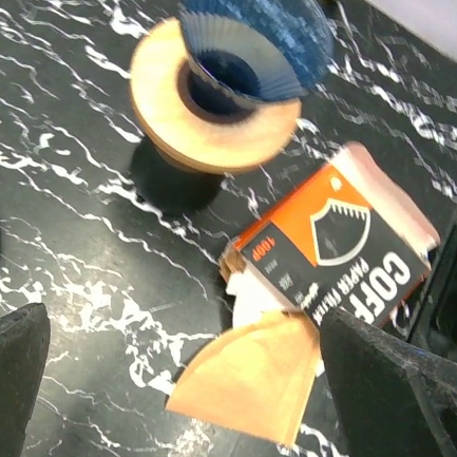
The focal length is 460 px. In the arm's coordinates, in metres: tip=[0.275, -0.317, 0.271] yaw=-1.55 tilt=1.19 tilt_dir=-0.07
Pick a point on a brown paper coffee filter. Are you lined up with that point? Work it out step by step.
Brown paper coffee filter: at (246, 380)
Going straight down, the gripper lands at: (118, 365)
Offset right in the image ≈ 0.104 m
Offset up in the image ≈ -0.012 m
Image right, in the arm's axes = (cos(yaw), sin(yaw)) = (cos(-1.55), sin(-1.55)) = (0.021, -1.000)
Image up, in the arm's axes = (-sin(yaw), cos(yaw)) = (1.000, 0.021)
Move = offset right × image right + offset up × image up = 0.104 × (0.021, -1.000) + (-0.012) × (1.000, 0.021) = (-0.010, -0.104) m
Goal = tip + move = (0.275, -0.317) + (-0.010, -0.104) = (0.265, -0.421) m
Length of the move = √((-0.010)² + (-0.104)²) = 0.104 m
Lined up (within 0.02 m)? 0.104 ≥ 0.02, so no
